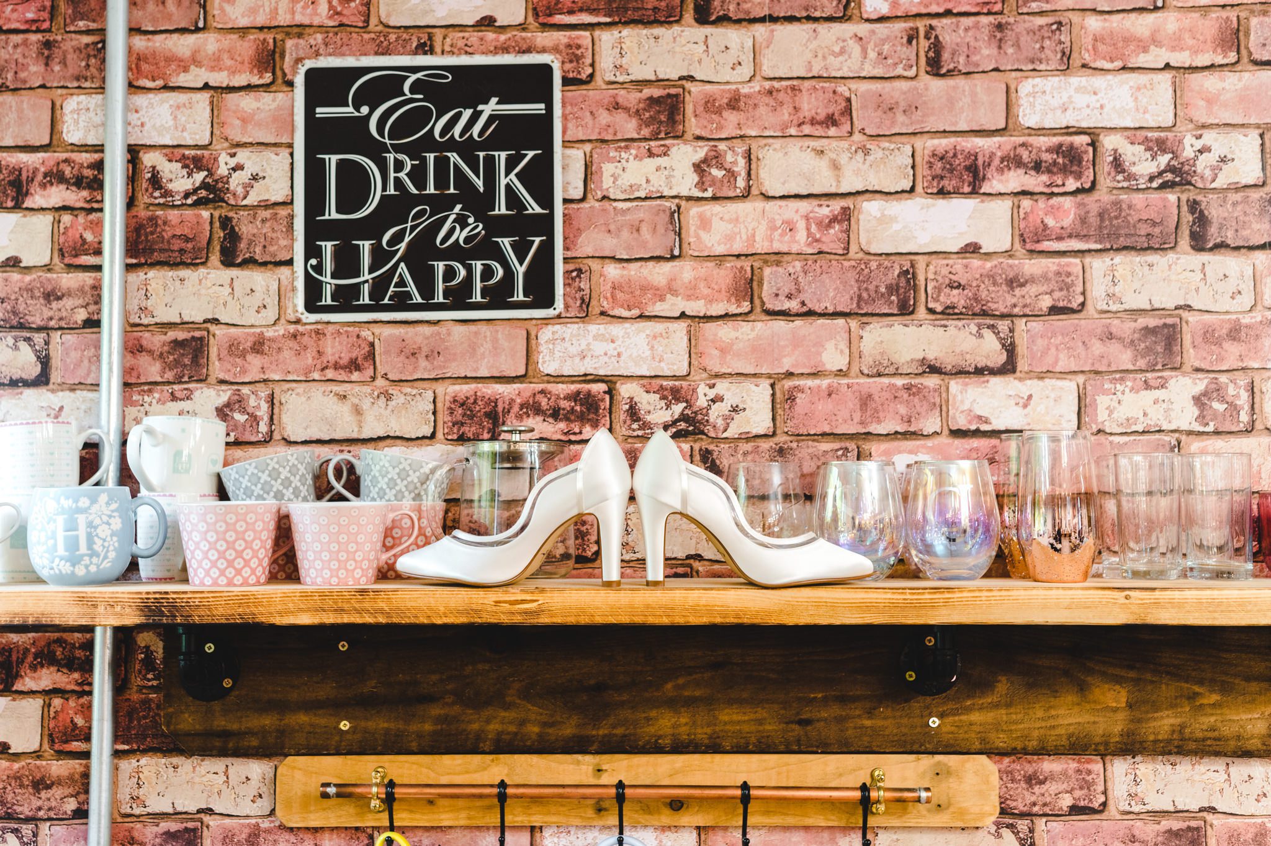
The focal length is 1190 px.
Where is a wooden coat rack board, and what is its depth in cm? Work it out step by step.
Pixel: (769, 771)
Edges: (281, 786), (993, 786)
Apparent size = 993 − 281 = 712 px
Physical size ≈ 69.9 cm
Distance from the camera = focal length × physical size / apparent size = 1190 × 69.9 / 712 = 116.8 cm
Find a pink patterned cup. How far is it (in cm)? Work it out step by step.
Pixel: (345, 540)
Edges: (296, 547), (418, 529)
Apparent size = √((418 − 296)² + (547 − 529)²) = 123 px
Physical size ≈ 10.6 cm
Distance from the camera = focal length × physical size / apparent size = 1190 × 10.6 / 123 = 102.6 cm
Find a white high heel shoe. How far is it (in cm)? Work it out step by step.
Pixel: (726, 526)
Edges: (634, 480), (871, 575)
Apparent size = √((871 − 634)² + (575 − 480)²) = 255 px
Physical size ≈ 22.0 cm
Distance from the camera = focal length × physical size / apparent size = 1190 × 22.0 / 255 = 102.7 cm
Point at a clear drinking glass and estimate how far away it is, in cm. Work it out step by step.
Pixel: (1056, 506)
Edges: (1054, 432), (1060, 581)
Apparent size = √((1060 − 1054)² + (581 − 432)²) = 149 px
Physical size ≈ 13.1 cm
Distance from the camera = focal length × physical size / apparent size = 1190 × 13.1 / 149 = 104.6 cm
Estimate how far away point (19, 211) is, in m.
1.205
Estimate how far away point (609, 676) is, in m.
1.158
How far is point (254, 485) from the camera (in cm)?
109.9
